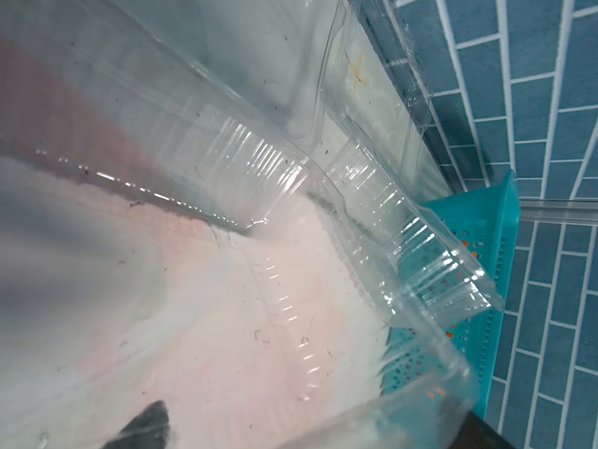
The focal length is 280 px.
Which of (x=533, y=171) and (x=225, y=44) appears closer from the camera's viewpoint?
(x=225, y=44)

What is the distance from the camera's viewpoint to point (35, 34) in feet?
0.327

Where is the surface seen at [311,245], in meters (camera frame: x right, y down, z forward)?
(0.010, 0.017, 0.220)

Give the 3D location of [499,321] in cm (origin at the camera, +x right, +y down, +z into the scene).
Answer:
(34.8, 15.8, 45.9)

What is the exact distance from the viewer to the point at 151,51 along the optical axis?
12.6cm

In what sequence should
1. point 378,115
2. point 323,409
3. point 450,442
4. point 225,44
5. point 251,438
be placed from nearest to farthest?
point 450,442 → point 225,44 → point 251,438 → point 323,409 → point 378,115

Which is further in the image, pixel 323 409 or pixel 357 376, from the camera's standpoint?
pixel 357 376

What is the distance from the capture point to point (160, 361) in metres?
0.137

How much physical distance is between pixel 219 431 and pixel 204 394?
3.1cm

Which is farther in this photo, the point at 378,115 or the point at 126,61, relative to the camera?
the point at 378,115

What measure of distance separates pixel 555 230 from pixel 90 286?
0.729 meters

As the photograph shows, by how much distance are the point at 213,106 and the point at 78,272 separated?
3.72 inches

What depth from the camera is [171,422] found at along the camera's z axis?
14.3 centimetres

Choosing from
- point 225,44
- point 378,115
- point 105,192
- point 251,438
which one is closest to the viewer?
point 105,192

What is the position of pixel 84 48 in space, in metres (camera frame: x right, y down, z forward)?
(-0.080, -0.061, 0.109)

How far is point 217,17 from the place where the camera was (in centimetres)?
14.8

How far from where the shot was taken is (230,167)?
0.159 meters

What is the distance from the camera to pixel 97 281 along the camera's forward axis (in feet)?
0.379

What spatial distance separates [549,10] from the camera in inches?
9.04

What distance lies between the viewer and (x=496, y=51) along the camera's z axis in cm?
27.5

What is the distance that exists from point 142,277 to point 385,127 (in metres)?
0.271

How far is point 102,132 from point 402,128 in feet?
1.017

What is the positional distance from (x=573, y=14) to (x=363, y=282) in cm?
27.0
